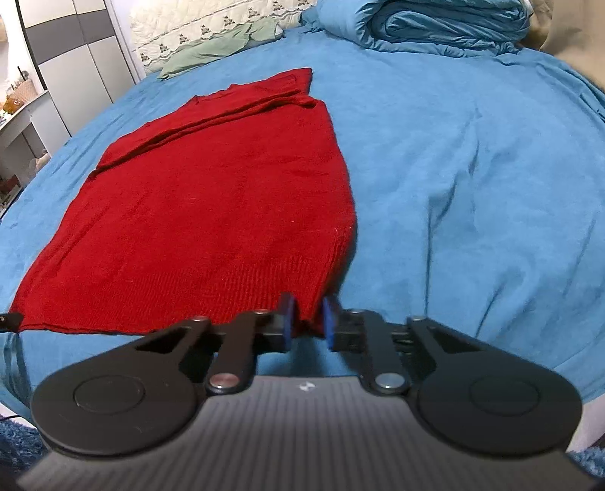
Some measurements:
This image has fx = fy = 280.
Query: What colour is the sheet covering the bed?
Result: Blue.
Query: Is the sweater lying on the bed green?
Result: No, it's red.
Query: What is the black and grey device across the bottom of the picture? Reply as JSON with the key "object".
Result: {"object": "gripper"}
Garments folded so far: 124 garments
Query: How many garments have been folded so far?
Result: So far, 124 garments have been folded.
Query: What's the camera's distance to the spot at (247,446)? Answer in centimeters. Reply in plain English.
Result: Looking through the camera, the spot at (247,446) is about 4.0 cm away.
